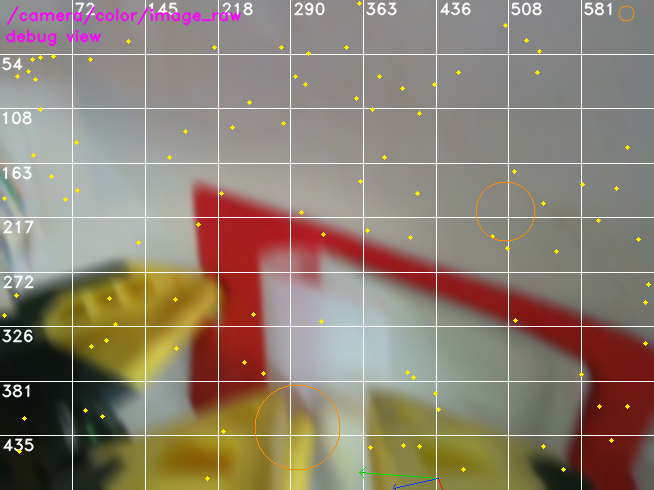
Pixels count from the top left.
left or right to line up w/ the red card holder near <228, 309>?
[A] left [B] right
A
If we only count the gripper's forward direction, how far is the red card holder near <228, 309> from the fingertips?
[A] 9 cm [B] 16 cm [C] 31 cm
A
